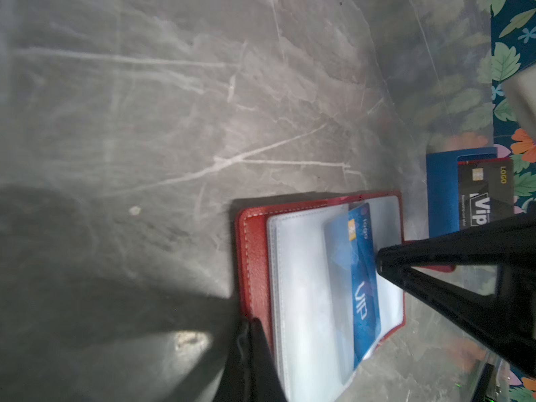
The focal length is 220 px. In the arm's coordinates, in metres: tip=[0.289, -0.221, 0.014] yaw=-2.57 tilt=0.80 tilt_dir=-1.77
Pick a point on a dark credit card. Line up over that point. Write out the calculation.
Dark credit card: at (486, 180)
Where the gripper would land: (251, 324)
Offset right in the image: about 0.251 m
Offset up in the image: about 0.076 m
Image right, in the arm's axes = (cos(yaw), sin(yaw)) = (cos(-2.57), sin(-2.57)) = (-0.841, -0.541)
Image up, in the arm's axes = (-sin(yaw), cos(yaw)) = (0.541, -0.841)
Move = offset right * image right + offset up * image up = 0.251 * (-0.841, -0.541) + 0.076 * (0.541, -0.841) = (-0.170, -0.200) m
Goal = tip + move = (0.289, -0.221) + (-0.170, -0.200) = (0.119, -0.421) m
Distance to move = sqrt((-0.170)^2 + (-0.200)^2) = 0.262 m
Lined up already (within 0.02 m)? 0.262 >= 0.02, so no
